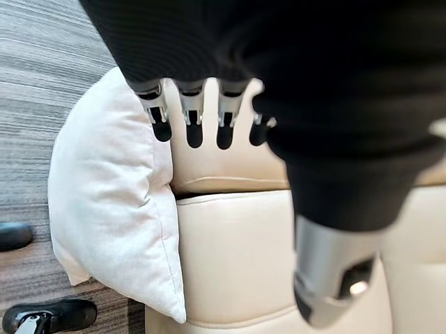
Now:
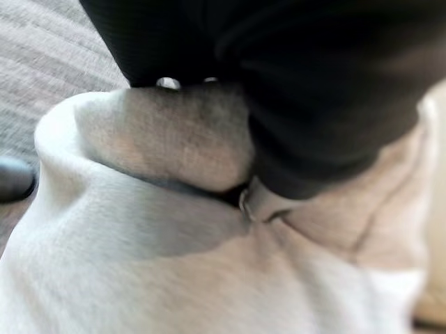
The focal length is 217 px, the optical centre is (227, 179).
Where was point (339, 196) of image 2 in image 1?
[152, 188]
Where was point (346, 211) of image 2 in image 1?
[155, 192]
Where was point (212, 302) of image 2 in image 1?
[121, 224]
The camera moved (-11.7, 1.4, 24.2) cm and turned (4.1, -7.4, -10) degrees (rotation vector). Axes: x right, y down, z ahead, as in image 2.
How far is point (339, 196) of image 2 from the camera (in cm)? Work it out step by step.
Same point in image 1: (152, 188)
Lens distortion: small
Corrected for the turn = (152, 188) rotated by (-4.1, 7.4, 10) degrees = (180, 193)
Parallax in x = 180 - 339 = -159 px
Pixels from centre = 180 - 227 = -47 px
Depth = (focal length · move right - pixels from centre · move ahead) / parallax = (217 · (-11.7) - (-47) · 24.2) / (-159) = (-2538.9 - (-1137.4)) / (-159) = -1401.5 / (-159) = 8.8 cm
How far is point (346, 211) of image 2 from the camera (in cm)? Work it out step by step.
Same point in image 1: (155, 192)
Lens distortion: small
Corrected for the turn = (155, 192) rotated by (-4.1, 7.4, 10) degrees = (182, 197)
Parallax in x = 182 - 346 = -164 px
Pixels from centre = 182 - 227 = -45 px
Depth = (focal length · move right - pixels from centre · move ahead) / parallax = (217 · (-11.7) - (-45) · 24.2) / (-164) = (-2538.9 - (-1089)) / (-164) = -1449.9 / (-164) = 8.8 cm
